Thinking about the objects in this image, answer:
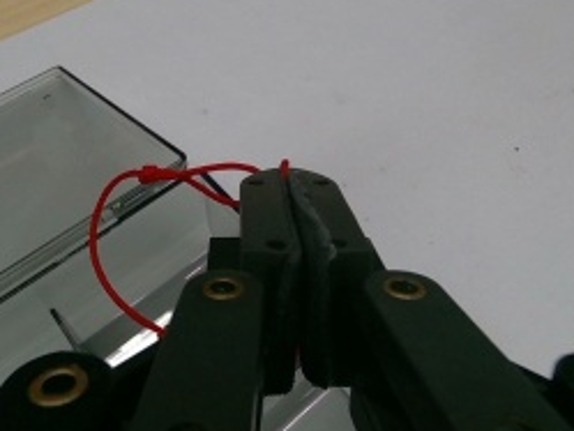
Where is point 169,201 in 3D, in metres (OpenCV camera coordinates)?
(-0.040, -0.005, 0.168)

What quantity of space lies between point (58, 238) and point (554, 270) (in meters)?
0.179

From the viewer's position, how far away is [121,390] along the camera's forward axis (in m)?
0.062

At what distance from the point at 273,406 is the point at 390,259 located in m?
0.072

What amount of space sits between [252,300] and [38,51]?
0.246m

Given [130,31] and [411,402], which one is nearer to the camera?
[411,402]

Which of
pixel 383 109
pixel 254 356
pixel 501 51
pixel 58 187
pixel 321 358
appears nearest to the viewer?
pixel 254 356

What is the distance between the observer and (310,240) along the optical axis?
0.306 feet

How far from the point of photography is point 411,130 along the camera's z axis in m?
0.234

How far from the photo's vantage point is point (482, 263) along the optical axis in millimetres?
199

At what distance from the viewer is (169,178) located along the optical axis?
161 mm

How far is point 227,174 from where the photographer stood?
217 mm

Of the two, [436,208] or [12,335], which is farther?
[436,208]

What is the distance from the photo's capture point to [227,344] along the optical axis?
0.063 m

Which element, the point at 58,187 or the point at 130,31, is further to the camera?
the point at 130,31

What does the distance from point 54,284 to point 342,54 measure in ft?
0.580

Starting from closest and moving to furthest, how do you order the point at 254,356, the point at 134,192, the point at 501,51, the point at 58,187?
the point at 254,356
the point at 134,192
the point at 58,187
the point at 501,51

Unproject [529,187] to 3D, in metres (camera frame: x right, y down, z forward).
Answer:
(0.102, -0.012, 0.219)

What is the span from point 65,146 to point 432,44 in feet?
0.624

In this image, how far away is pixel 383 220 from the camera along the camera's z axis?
0.681 ft

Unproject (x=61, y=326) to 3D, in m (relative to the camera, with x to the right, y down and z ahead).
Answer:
(-0.077, 0.038, 0.166)

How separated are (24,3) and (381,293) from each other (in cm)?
33.5

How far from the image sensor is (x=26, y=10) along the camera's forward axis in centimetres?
30.7
